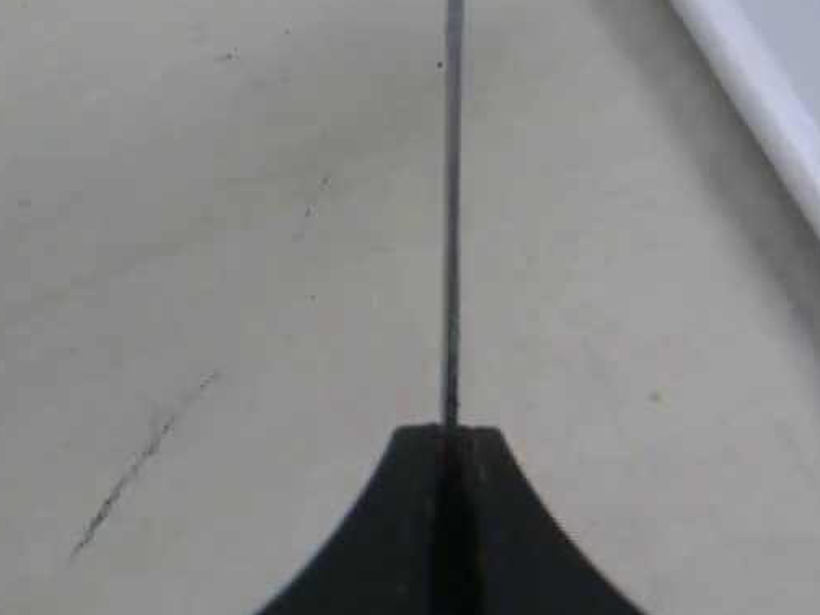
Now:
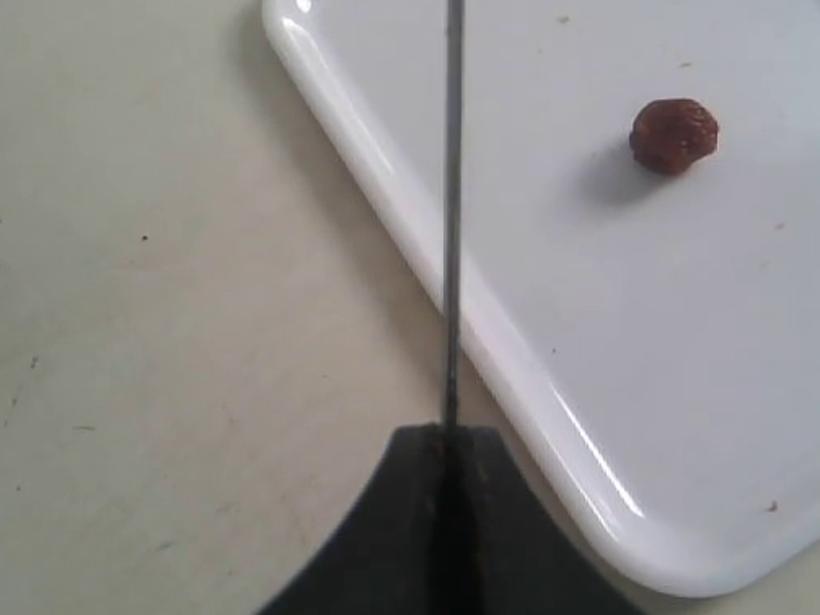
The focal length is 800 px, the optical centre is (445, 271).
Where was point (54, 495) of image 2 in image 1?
[347, 312]
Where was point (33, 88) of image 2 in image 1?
out of view
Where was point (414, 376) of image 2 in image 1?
[735, 238]
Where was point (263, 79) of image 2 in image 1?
out of view
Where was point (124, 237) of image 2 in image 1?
[416, 61]
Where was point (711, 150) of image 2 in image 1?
out of view
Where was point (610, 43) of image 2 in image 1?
out of view
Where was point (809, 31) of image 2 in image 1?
out of view
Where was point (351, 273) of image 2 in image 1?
[664, 121]
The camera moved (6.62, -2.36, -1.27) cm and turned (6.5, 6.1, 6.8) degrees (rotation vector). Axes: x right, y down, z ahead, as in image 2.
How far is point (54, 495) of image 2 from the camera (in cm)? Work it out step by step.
Same point in image 1: (347, 312)
Lens distortion: small
With the camera's turn undone = (347, 312) rotated by (-6.5, -6.1, -6.8) degrees = (269, 422)
Parallax in x = 269 - 54 = 215 px
Pixels from centre = 269 - 445 = -176 px
Depth = (focal length * move right - pixels from centre * move ahead) / parallax = (800 * 6.62 - (-176) * (-1.27)) / 215 = (5296 - 223.52) / 215 = 5072.48 / 215 = 23.6 cm
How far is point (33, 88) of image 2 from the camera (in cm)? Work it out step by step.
Same point in image 1: out of view, so can't triangulate
Estimated depth: about 30.5 cm
